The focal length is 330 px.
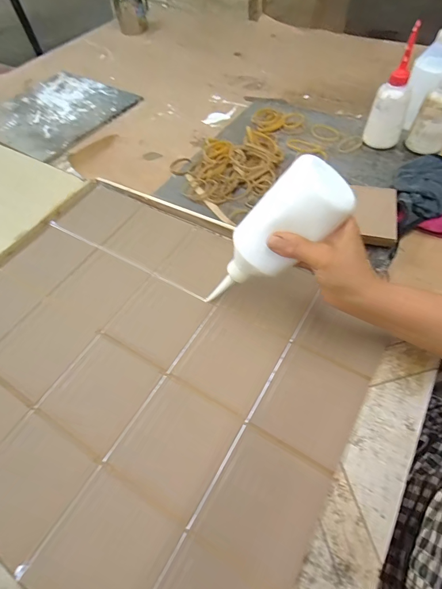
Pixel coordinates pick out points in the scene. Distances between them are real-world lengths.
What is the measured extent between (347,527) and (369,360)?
0.170 m

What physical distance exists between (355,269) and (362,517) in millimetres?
229

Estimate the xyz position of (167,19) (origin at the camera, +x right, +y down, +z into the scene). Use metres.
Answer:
(-0.169, -0.880, 1.055)

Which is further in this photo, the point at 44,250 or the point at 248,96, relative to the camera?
the point at 248,96

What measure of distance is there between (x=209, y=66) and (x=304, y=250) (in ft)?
2.603

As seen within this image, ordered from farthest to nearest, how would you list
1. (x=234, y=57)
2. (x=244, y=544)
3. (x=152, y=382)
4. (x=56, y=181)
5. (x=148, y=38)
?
1. (x=148, y=38)
2. (x=234, y=57)
3. (x=56, y=181)
4. (x=152, y=382)
5. (x=244, y=544)

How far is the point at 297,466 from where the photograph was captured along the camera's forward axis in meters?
0.322

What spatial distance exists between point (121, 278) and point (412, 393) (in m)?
0.398

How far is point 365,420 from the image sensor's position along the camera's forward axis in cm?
34.2

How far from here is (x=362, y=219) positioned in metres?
0.540

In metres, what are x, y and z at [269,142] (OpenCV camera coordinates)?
(0.092, -0.285, 0.612)

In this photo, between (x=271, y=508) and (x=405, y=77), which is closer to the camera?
(x=271, y=508)

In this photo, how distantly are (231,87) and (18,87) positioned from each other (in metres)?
0.580

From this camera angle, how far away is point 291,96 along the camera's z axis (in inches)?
29.67

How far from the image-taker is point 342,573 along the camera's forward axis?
275 millimetres

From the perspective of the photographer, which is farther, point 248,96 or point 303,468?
point 248,96

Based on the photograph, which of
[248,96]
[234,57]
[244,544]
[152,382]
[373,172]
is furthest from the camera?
[234,57]

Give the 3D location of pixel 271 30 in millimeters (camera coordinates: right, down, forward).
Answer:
(148, -762, 943)

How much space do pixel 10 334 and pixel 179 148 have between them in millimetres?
461

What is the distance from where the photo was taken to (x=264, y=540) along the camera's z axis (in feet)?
0.963

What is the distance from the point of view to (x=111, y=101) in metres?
0.783

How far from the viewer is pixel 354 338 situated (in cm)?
39.6

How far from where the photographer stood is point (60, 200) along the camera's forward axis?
1.946 feet
